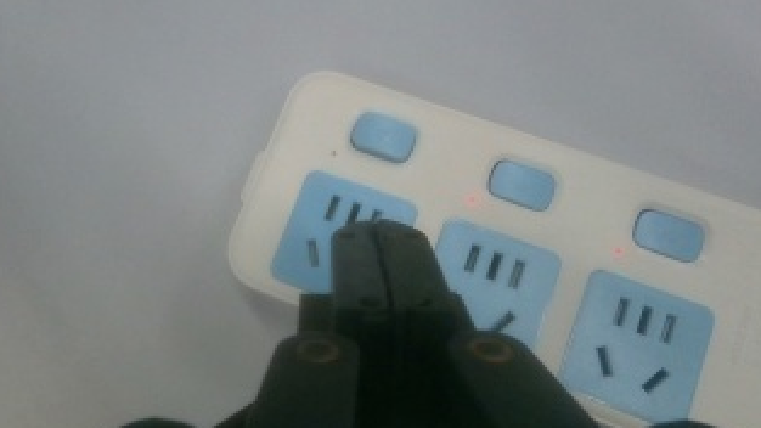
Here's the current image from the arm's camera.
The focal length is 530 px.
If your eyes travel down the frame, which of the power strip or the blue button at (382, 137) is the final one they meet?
the power strip

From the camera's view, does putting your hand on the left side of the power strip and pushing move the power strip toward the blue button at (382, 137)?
no

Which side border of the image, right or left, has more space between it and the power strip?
left

